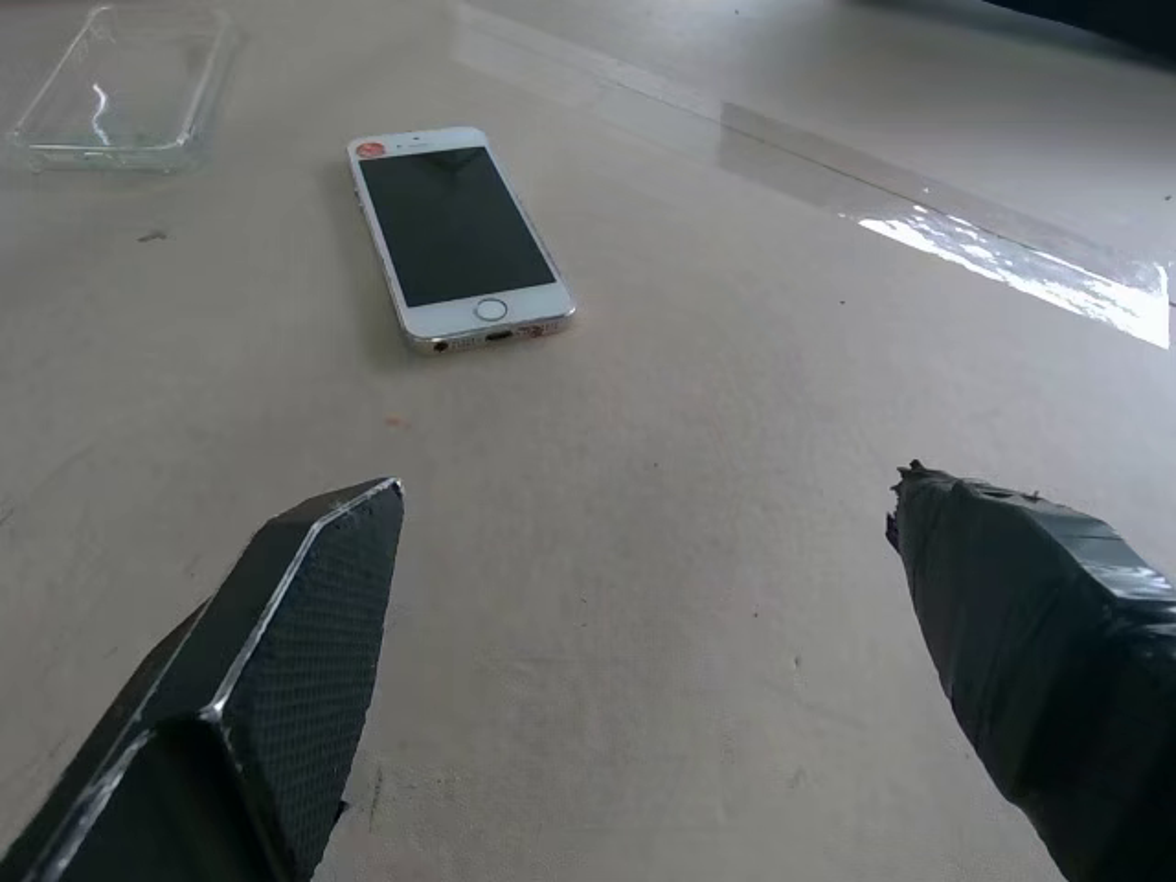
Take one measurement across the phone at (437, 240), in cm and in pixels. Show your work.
Real size ≈ 5.4 cm
Opposite edges: (381, 259), (525, 213)
Apparent size = √((525 - 381)² + (259 - 213)²) = 151 px
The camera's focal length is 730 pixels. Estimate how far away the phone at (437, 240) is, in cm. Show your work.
Depth = focal length · real size / apparent size = 730 · 5.4 / 151 = 26.1 cm
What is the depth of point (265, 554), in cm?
7.2
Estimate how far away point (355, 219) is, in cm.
25.8
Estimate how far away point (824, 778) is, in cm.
14.5
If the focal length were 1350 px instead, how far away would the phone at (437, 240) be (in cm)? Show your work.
Depth = focal length · real size / apparent size = 1350 · 5.4 / 151 = 48.3 cm
